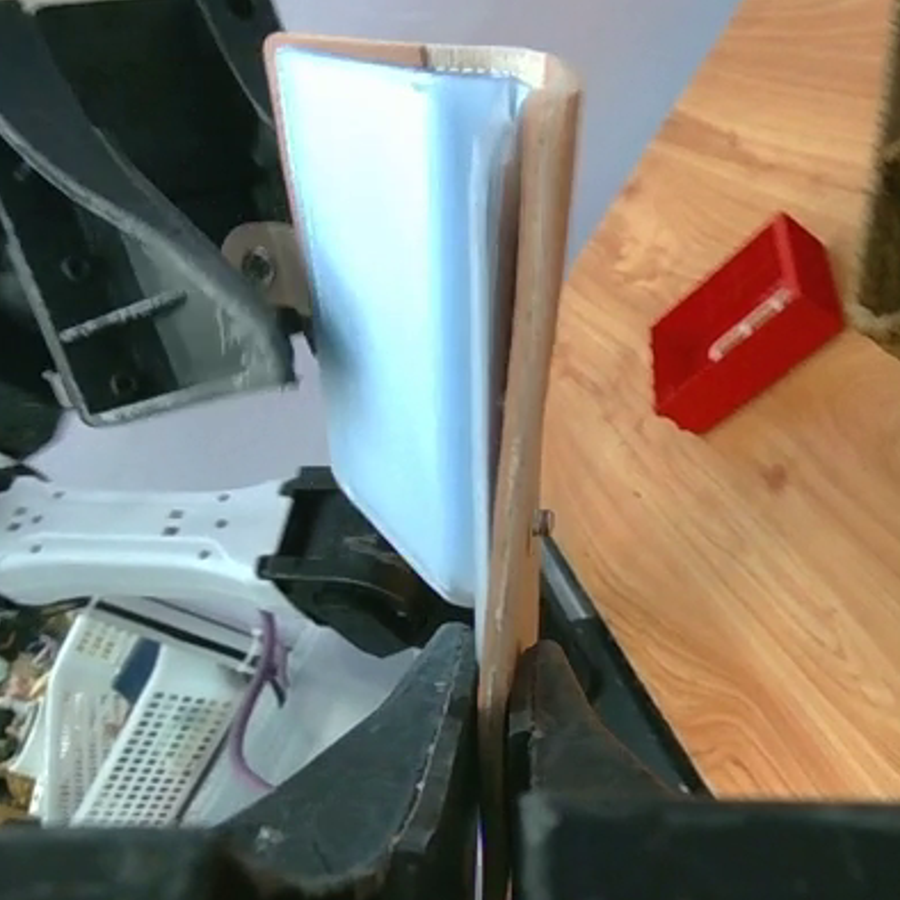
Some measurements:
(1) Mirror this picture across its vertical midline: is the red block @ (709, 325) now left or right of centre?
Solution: left
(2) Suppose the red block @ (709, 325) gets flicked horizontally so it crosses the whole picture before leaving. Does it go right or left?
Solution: left
